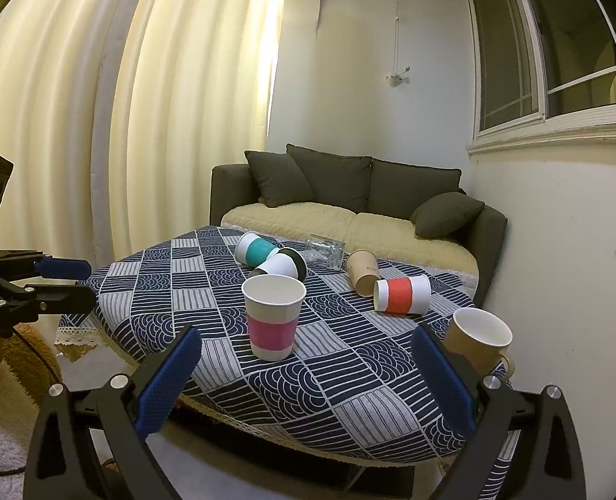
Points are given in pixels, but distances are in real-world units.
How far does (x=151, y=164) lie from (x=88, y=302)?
1104 mm

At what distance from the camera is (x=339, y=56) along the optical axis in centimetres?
140.5

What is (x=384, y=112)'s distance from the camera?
1.448m

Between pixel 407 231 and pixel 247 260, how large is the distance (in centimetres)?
82.5

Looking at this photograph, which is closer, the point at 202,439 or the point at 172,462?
the point at 172,462

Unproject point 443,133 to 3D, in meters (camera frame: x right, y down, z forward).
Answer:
(0.856, -0.736, 1.364)

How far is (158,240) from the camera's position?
112.0 cm

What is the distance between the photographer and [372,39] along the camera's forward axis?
1.287 meters

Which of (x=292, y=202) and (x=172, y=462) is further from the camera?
(x=292, y=202)

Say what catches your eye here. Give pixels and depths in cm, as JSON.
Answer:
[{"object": "pink-banded cup", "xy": [272, 317], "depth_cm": 27.2}]

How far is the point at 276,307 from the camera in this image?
0.872 ft

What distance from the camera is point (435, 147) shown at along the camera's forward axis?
4.614ft

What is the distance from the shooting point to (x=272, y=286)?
1.036 feet

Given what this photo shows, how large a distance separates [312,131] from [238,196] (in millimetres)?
768

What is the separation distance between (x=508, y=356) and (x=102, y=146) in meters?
1.161

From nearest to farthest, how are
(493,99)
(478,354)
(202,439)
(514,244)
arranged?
(478,354) → (202,439) → (514,244) → (493,99)

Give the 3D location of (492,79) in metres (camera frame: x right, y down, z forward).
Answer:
(1.008, -0.940, 0.918)

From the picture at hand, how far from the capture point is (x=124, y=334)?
0.326m
